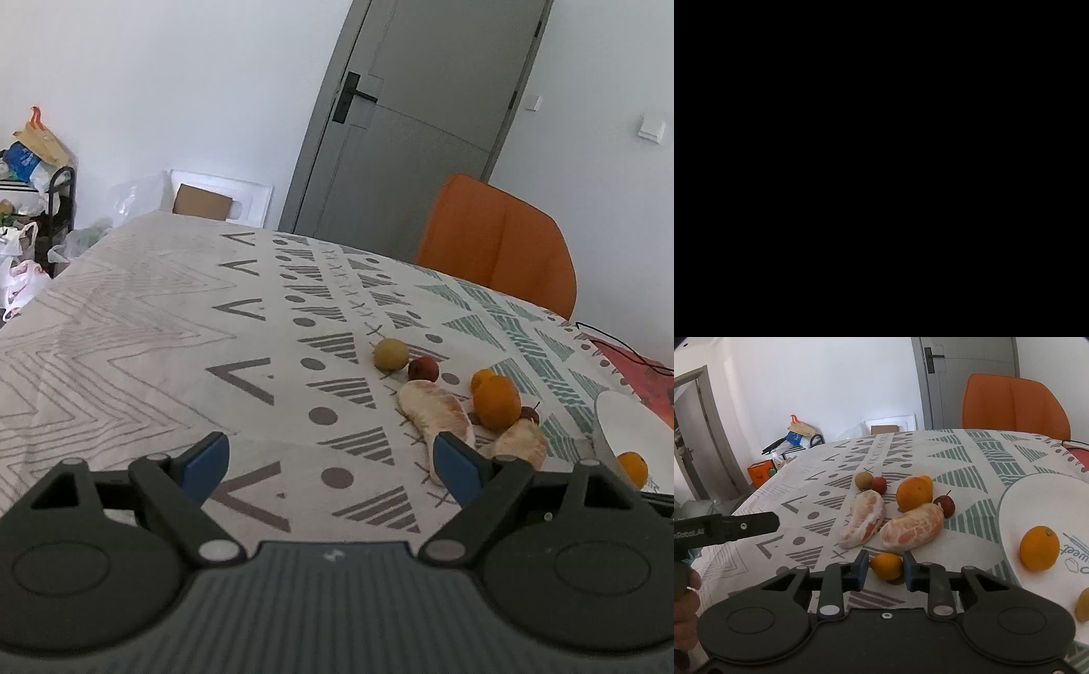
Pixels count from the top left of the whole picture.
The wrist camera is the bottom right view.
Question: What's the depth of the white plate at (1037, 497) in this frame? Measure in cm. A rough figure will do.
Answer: The camera is 17 cm from the white plate at (1037, 497).

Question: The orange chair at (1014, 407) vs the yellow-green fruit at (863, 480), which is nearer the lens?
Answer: The yellow-green fruit is the nearer one.

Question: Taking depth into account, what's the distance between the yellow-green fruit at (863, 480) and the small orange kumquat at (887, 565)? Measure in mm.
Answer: Roughly 171 mm in a straight line.

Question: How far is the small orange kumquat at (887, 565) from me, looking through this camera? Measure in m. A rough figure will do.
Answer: It's roughly 0.13 m from the lens.

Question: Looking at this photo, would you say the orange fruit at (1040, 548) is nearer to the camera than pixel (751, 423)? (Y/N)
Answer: Y

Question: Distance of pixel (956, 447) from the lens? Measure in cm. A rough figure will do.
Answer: Roughly 34 cm from the viewpoint.

